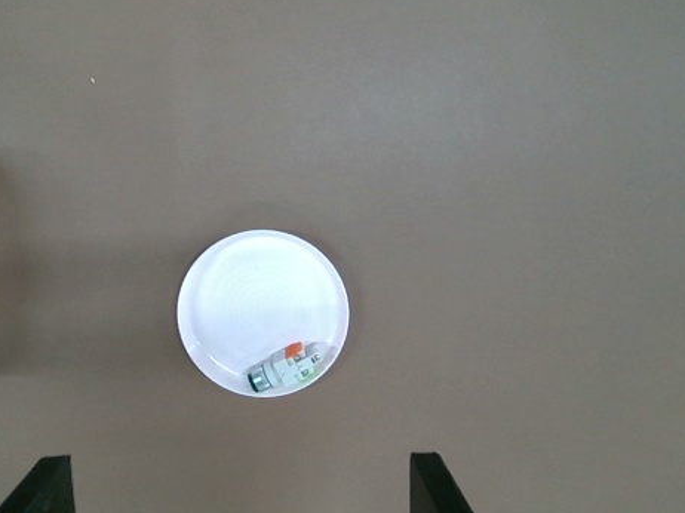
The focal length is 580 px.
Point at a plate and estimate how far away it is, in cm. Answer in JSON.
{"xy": [246, 298], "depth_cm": 62.9}
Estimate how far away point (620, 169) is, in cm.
60.1
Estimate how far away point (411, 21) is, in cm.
58.6
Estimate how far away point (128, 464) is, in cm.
66.6
